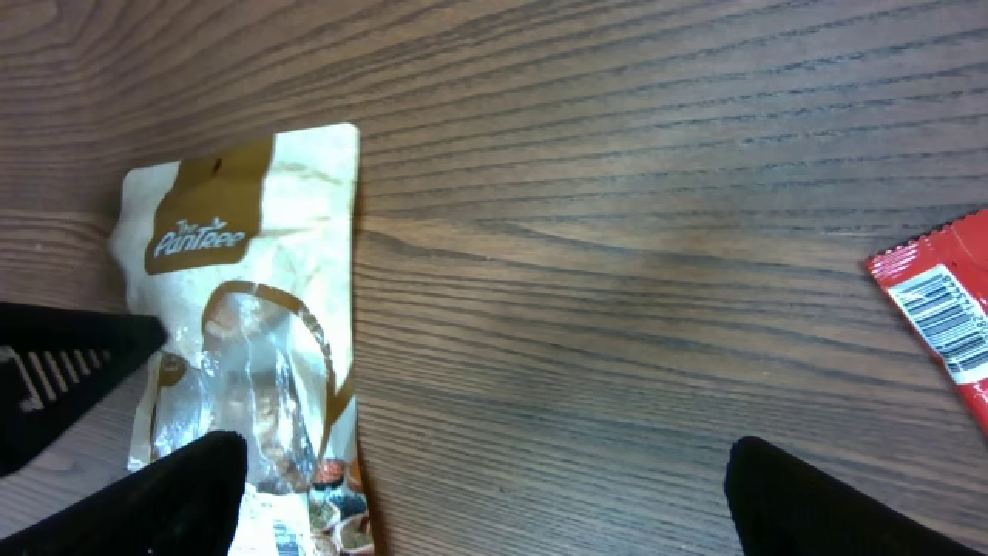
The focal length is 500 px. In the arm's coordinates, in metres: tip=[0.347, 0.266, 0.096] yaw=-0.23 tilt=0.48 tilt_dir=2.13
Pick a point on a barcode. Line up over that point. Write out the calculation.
Barcode: at (945, 314)
Going straight down, the gripper lands at: (585, 342)
Offset right in the picture ≈ 0.107 m
Offset up in the picture ≈ 0.019 m
Picture right, in the arm's axes = (cos(yaw), sin(yaw)) = (cos(-0.23), sin(-0.23)) = (0.974, -0.228)
Picture up, in the arm's axes = (-sin(yaw), cos(yaw)) = (0.228, 0.974)
Move = offset right * picture right + offset up * picture up = 0.107 * (0.974, -0.228) + 0.019 * (0.228, 0.974) = (0.109, -0.006) m
New position = tip + move = (0.347, 0.266) + (0.109, -0.006) = (0.456, 0.260) m
Length of the move = sqrt(0.109^2 + (-0.006)^2) = 0.109 m
Lined up already (within 0.02 m)? 0.109 >= 0.02, so no
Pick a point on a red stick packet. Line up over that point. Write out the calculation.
Red stick packet: at (931, 271)
Going straight down, the gripper lands at: (585, 342)
Offset right in the picture ≈ 0.104 m
Offset up in the picture ≈ 0.031 m
Picture right, in the arm's axes = (cos(yaw), sin(yaw)) = (cos(-0.23), sin(-0.23)) = (0.974, -0.228)
Picture up, in the arm's axes = (-sin(yaw), cos(yaw)) = (0.228, 0.974)
Move = offset right * picture right + offset up * picture up = 0.104 * (0.974, -0.228) + 0.031 * (0.228, 0.974) = (0.108, 0.006) m
New position = tip + move = (0.347, 0.266) + (0.108, 0.006) = (0.455, 0.272) m
Length of the move = sqrt(0.108^2 + 0.006^2) = 0.108 m
Lined up already (within 0.02 m)? 0.108 >= 0.02, so no
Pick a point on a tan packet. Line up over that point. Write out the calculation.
Tan packet: at (235, 230)
Going straight down, the gripper lands at: (585, 342)
Offset right in the picture ≈ -0.168 m
Offset up in the picture ≈ 0.042 m
Picture right, in the arm's axes = (cos(yaw), sin(yaw)) = (cos(-0.23), sin(-0.23)) = (0.974, -0.228)
Picture up, in the arm's axes = (-sin(yaw), cos(yaw)) = (0.228, 0.974)
Move = offset right * picture right + offset up * picture up = -0.168 * (0.974, -0.228) + 0.042 * (0.228, 0.974) = (-0.154, 0.079) m
New position = tip + move = (0.347, 0.266) + (-0.154, 0.079) = (0.193, 0.345) m
Length of the move = sqrt((-0.154)^2 + 0.079^2) = 0.173 m
Lined up already (within 0.02 m)? 0.173 >= 0.02, so no
